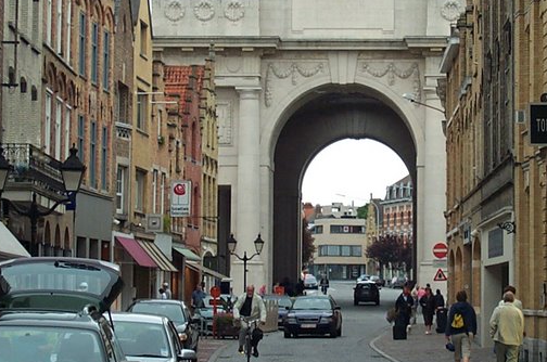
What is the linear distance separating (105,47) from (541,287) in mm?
23179

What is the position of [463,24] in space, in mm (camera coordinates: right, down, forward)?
(6611, -5445, 53553)

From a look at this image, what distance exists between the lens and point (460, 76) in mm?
57402

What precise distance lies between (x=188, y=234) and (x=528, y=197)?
40.6 meters

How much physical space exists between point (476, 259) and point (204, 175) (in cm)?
3068

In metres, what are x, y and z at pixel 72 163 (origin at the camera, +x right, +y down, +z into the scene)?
(-3.67, -0.33, 28.42)

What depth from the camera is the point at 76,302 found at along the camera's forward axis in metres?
26.8

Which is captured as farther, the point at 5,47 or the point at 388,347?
the point at 388,347

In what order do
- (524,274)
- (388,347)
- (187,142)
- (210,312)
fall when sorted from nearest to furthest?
(524,274)
(388,347)
(210,312)
(187,142)

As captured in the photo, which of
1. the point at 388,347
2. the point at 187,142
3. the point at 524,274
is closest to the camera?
the point at 524,274

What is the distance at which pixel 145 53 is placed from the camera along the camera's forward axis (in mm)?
60618

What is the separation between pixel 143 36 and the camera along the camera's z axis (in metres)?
60.2

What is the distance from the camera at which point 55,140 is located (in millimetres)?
42302

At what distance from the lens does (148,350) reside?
62.2 ft

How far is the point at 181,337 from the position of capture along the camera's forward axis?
105ft

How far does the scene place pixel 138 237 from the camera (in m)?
58.8

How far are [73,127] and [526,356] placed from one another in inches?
670

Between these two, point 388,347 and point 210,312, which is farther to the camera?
point 210,312

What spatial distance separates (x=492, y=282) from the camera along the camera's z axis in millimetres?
44702

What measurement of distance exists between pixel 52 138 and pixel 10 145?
708 centimetres

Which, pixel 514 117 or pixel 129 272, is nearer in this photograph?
pixel 514 117

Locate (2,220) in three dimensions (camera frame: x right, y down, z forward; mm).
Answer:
(-5947, 870, 34317)

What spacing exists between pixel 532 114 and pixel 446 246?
33.1 meters
